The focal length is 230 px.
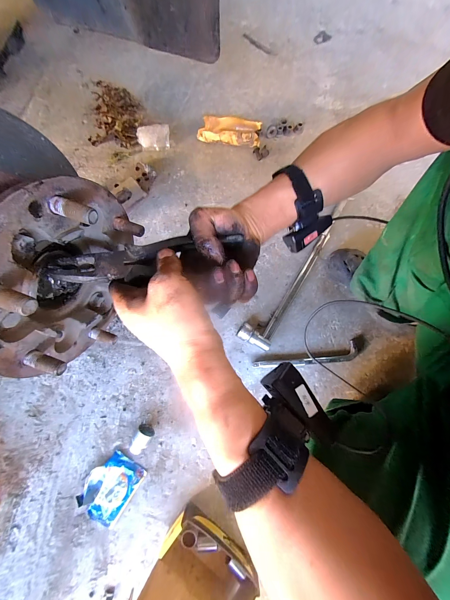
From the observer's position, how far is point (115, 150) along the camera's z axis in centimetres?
69.8

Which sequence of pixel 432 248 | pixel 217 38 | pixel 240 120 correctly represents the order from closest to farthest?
pixel 432 248 → pixel 217 38 → pixel 240 120

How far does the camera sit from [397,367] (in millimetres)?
531

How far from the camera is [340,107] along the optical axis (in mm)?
729

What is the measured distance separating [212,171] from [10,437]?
2.738 feet

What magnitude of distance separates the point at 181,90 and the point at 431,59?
89.9cm

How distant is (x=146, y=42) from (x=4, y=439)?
0.87 m

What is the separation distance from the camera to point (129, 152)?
685 mm

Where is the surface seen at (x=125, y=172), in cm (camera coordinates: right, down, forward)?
(-28.4, -36.3, 64.5)

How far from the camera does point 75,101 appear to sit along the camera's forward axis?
739 millimetres

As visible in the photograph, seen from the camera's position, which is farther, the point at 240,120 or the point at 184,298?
the point at 240,120

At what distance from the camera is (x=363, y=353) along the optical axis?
1.779 ft

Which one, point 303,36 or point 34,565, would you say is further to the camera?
point 303,36

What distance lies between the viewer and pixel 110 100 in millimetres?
621

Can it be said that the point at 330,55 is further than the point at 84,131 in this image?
Yes

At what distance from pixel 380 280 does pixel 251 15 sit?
3.542ft

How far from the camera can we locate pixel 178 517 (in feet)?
1.50

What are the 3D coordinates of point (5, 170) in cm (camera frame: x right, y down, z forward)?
(-20.8, -12.3, 21.4)

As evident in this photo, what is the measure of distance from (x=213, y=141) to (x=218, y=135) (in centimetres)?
2.9

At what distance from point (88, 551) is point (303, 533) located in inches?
23.09

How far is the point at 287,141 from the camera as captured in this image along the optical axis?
0.70m

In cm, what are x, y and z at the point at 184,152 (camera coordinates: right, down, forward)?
(-12.2, -44.5, 68.0)

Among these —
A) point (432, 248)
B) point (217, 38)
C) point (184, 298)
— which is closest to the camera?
point (184, 298)
